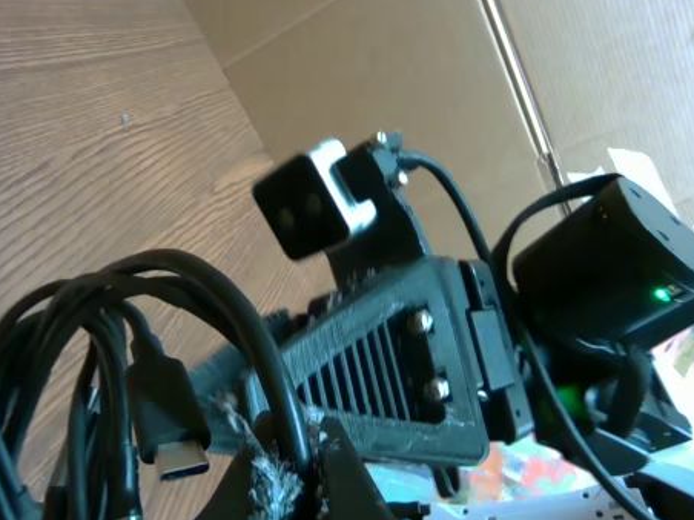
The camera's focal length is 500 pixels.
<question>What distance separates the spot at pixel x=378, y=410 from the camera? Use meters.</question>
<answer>0.146 meters</answer>
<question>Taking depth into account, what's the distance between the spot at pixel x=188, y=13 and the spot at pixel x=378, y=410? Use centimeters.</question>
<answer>86.6 centimeters</answer>
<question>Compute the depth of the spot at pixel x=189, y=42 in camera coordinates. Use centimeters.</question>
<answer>79.2 centimeters</answer>
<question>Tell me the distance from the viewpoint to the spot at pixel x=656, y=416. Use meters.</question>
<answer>0.267 meters</answer>
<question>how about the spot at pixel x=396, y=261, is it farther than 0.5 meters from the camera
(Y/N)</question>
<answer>N</answer>
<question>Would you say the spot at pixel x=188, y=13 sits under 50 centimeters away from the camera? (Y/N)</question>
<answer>N</answer>
